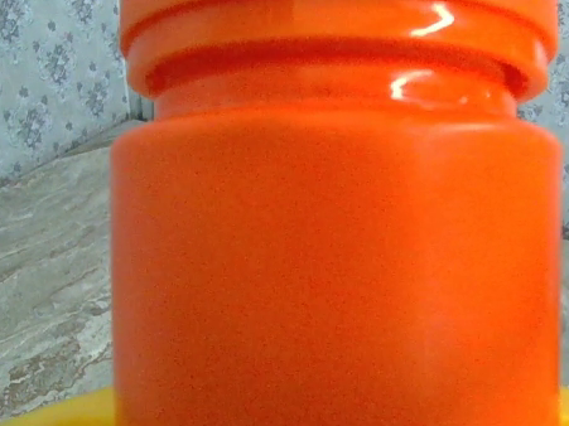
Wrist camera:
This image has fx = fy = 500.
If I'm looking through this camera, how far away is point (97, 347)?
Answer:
Approx. 40.2 centimeters
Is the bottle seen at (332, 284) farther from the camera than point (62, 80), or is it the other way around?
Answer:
Point (62, 80)
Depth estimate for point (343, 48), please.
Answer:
Approx. 4.7 centimeters
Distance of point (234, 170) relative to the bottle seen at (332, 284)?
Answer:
Approx. 1.4 centimeters
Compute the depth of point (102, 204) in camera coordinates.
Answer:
Approx. 56.5 centimeters
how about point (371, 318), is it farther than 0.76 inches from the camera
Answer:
Yep
